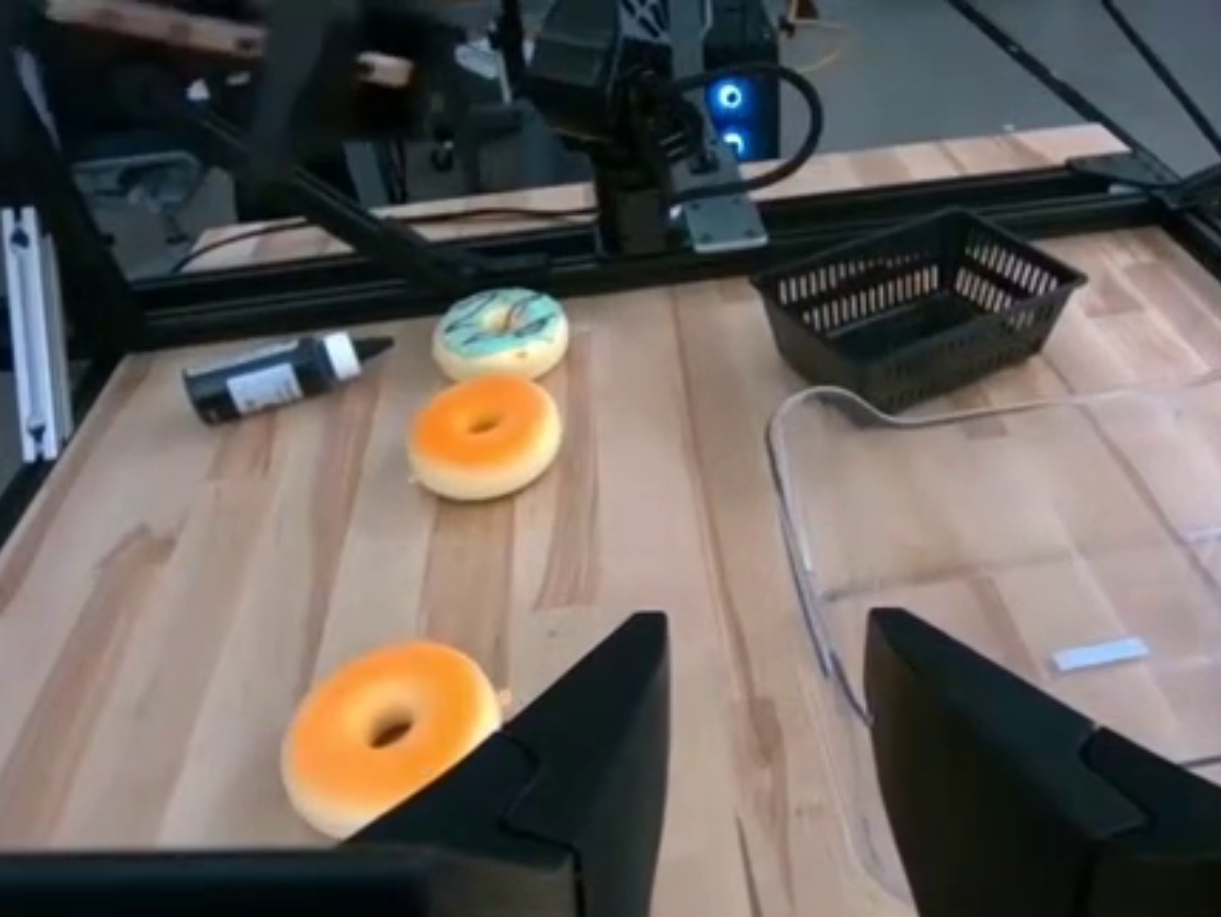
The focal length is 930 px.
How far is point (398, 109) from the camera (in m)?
0.348
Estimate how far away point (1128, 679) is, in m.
0.373
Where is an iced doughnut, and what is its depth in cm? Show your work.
Position in the image: (506, 330)
Endpoints: (435, 333), (566, 333)
Size in the image = 566 - 435 = 131 px
Physical size ≈ 7.9 cm
Depth = focal length · physical size / size in the image = 930 · 7.9 / 131 = 56.1 cm
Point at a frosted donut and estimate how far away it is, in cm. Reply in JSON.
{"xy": [398, 714], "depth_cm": 36.1}
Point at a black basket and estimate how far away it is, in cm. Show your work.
Position in the image: (921, 308)
Endpoints: (785, 357), (1055, 261)
Size in the image = √((1055 - 785)² + (357 - 261)²) = 287 px
Physical size ≈ 16.2 cm
Depth = focal length · physical size / size in the image = 930 · 16.2 / 287 = 52.5 cm
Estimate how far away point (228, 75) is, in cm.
32.5
